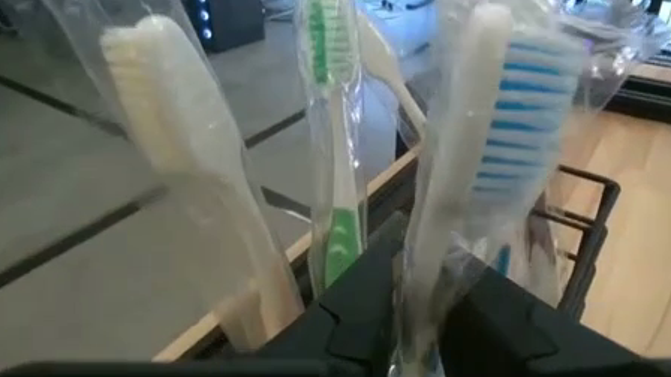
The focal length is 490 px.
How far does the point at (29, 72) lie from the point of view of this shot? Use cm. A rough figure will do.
~305 centimeters.
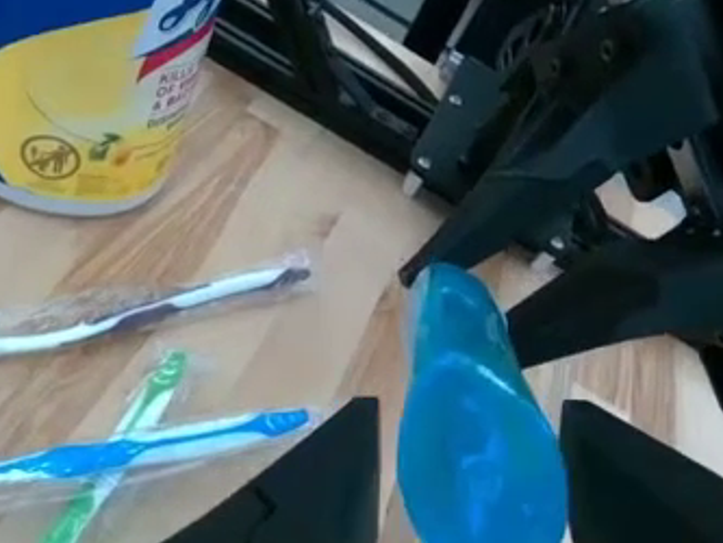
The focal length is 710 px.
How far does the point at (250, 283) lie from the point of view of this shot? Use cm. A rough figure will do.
~36 centimeters.
